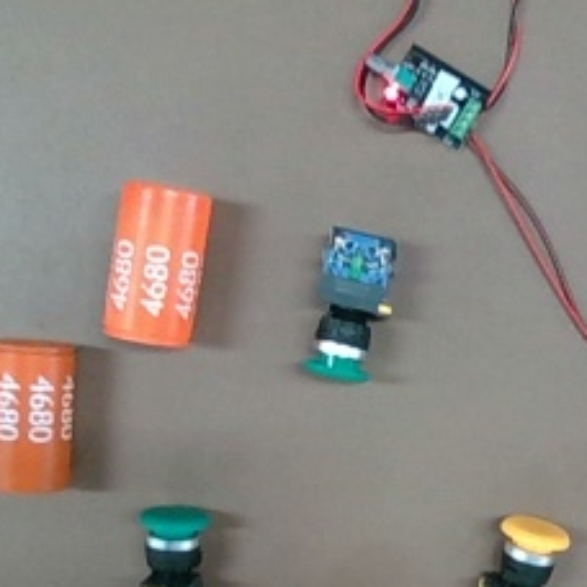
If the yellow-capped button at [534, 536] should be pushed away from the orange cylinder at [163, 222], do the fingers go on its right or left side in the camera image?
Left.
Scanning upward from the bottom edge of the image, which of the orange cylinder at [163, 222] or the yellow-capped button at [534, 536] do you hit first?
The yellow-capped button.
